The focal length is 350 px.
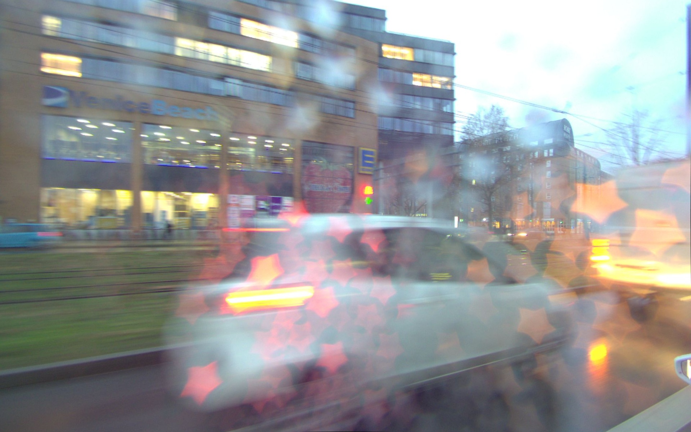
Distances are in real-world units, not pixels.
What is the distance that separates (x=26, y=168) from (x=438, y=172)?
3457cm

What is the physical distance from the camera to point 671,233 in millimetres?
5669

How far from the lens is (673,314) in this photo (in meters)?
5.54

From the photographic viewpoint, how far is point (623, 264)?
5782 millimetres

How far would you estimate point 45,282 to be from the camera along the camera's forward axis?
8695mm

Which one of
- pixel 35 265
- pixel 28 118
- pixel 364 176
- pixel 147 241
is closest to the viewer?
pixel 35 265

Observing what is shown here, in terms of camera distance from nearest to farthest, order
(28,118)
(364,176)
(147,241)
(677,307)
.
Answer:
1. (677,307)
2. (147,241)
3. (28,118)
4. (364,176)

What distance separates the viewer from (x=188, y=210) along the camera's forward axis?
34456 mm

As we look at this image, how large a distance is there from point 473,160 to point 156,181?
47.1 metres

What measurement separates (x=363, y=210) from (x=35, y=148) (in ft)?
104

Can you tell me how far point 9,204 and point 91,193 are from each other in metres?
5.88

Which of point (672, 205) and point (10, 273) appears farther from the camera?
point (10, 273)

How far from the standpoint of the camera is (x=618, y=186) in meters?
6.29

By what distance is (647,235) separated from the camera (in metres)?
5.89

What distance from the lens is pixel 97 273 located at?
33.1 ft

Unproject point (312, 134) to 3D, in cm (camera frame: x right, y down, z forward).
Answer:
(-62, -142, 618)

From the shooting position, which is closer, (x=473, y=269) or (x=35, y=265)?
(x=473, y=269)

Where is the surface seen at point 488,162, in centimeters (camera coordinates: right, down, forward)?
(2139, -819, 5394)

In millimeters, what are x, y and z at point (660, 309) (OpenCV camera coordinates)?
(5030, 1404, 5703)

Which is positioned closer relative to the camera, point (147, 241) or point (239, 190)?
point (147, 241)

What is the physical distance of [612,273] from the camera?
6.31m

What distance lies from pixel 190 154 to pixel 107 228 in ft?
31.6

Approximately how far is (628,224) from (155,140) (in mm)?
40174
